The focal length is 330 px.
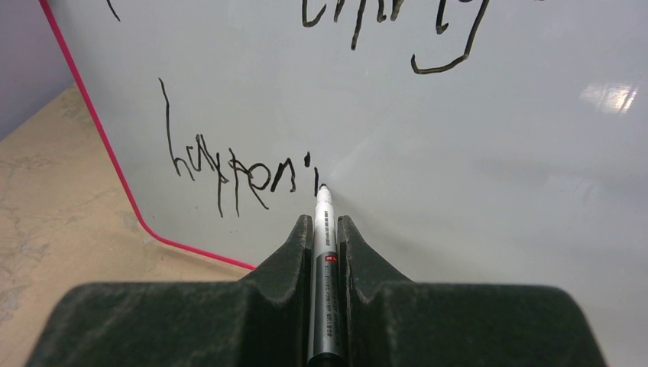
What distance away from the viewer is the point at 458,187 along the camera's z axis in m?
0.174

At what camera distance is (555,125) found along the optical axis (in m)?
0.142

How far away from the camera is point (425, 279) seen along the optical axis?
22.0 cm

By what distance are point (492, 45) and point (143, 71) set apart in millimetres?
199

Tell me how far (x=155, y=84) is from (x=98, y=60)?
4.6cm

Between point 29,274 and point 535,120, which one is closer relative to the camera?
point 535,120

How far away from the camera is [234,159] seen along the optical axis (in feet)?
0.723

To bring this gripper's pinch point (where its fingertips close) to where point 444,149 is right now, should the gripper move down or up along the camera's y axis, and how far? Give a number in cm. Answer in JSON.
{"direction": "up", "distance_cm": 4.5}

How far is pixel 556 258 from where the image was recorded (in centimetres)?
17.7

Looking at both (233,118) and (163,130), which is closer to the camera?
(233,118)

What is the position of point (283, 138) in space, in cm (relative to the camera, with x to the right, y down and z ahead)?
(-2.7, -2.9, 19.7)

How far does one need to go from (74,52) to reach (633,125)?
313 millimetres

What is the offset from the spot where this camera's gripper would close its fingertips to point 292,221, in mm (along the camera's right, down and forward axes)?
(-25, -3, 85)

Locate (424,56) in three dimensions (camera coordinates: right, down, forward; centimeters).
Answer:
(4.2, -5.8, 14.5)

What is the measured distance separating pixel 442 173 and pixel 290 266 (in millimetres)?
110

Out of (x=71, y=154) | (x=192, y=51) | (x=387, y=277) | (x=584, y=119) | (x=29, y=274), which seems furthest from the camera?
(x=71, y=154)

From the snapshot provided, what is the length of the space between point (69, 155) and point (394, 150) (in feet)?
1.472

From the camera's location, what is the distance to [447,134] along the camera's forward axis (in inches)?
6.34

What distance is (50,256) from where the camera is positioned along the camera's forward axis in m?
0.335

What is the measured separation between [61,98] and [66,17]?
15.55 inches

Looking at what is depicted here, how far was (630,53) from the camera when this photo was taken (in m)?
0.120

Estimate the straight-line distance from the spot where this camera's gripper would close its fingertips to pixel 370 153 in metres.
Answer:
0.061

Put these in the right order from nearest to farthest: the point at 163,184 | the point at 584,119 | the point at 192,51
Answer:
the point at 584,119 → the point at 192,51 → the point at 163,184

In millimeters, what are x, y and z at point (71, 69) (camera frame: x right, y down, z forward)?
(-181, -83, 230)

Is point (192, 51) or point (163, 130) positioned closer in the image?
point (192, 51)

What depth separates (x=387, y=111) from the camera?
0.543 ft

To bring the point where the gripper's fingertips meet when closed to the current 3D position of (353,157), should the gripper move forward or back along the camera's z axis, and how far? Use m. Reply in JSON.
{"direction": "forward", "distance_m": 0.039}
